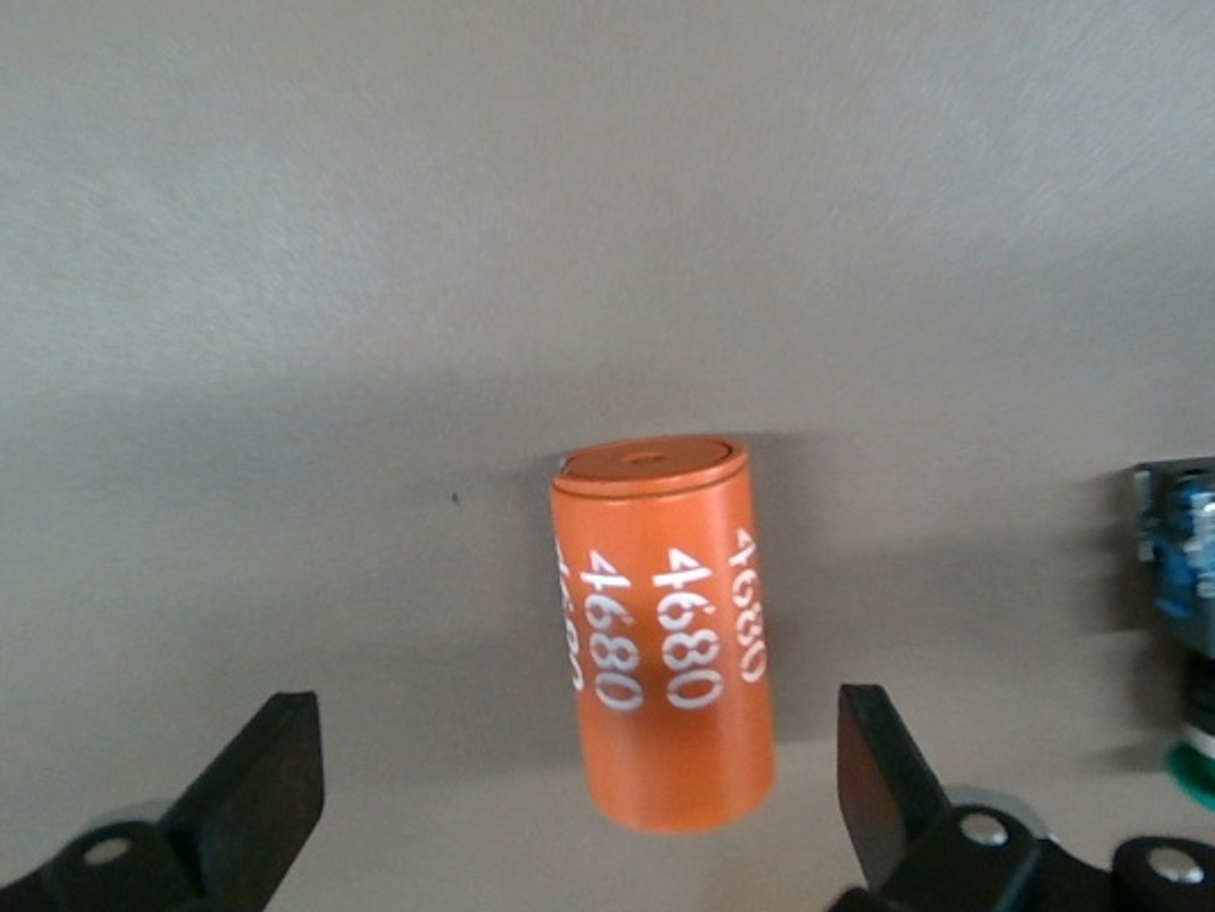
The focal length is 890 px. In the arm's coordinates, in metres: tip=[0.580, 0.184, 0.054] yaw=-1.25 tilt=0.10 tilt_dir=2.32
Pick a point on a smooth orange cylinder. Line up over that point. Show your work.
Smooth orange cylinder: pixel (667, 631)
Where the gripper would land: (602, 650)
Offset right in the image ≈ 0.014 m
Offset up in the image ≈ 0.005 m
Image right, in the arm's axes = (cos(yaw), sin(yaw)) = (cos(-1.25), sin(-1.25)) = (0.315, -0.949)
Image up, in the arm's axes = (-sin(yaw), cos(yaw)) = (0.949, 0.315)
Move = offset right * image right + offset up * image up = 0.014 * (0.315, -0.949) + 0.005 * (0.949, 0.315) = (0.009, -0.012) m
Goal = tip + move = (0.580, 0.184) + (0.009, -0.012) = (0.589, 0.172) m
Distance to move = sqrt(0.009^2 + (-0.012)^2) = 0.015 m
Already lined up (within 0.02 m)? 0.015 < 0.02, so yes
